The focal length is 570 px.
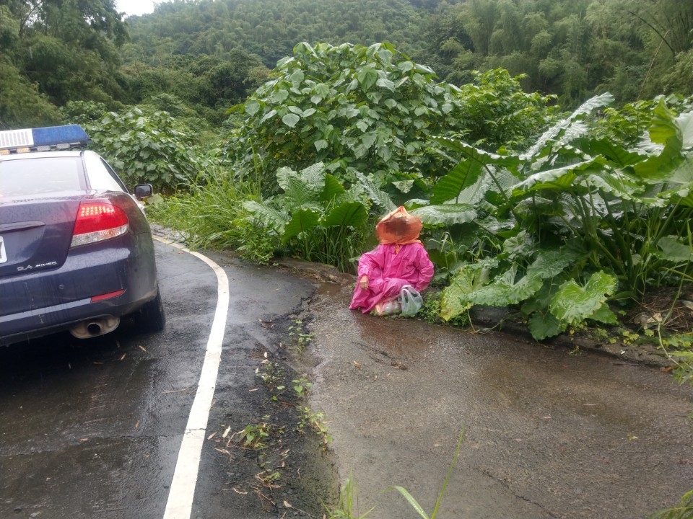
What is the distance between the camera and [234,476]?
2.73 meters

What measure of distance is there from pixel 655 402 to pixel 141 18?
71857 millimetres

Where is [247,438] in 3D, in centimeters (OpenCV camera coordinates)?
(-52, 95, 304)

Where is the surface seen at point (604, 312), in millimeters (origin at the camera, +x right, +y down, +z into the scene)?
(1875, 385, 4164)

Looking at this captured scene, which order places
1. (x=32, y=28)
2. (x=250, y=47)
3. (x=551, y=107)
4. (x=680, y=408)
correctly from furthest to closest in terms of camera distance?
(x=250, y=47)
(x=32, y=28)
(x=551, y=107)
(x=680, y=408)

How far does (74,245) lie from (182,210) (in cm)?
676

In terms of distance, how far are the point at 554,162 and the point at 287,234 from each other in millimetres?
3390

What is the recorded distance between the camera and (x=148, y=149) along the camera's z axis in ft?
43.2

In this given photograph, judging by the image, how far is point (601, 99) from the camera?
5016mm

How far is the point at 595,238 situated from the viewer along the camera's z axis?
14.4ft

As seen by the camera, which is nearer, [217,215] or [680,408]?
[680,408]

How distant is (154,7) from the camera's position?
219 feet

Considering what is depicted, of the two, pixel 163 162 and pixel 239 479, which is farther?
pixel 163 162

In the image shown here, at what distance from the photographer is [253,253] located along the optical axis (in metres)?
7.46

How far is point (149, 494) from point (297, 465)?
694 millimetres

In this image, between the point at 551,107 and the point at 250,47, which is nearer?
the point at 551,107

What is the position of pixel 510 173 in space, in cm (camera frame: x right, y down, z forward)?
(145, -76, 505)

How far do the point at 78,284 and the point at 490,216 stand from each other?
12.6 feet

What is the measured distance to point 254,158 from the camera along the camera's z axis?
8805mm

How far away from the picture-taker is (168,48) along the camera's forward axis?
188 ft

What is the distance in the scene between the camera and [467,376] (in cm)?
392

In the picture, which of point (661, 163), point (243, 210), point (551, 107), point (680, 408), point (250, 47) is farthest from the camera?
point (250, 47)

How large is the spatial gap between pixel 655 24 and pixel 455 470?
33822mm
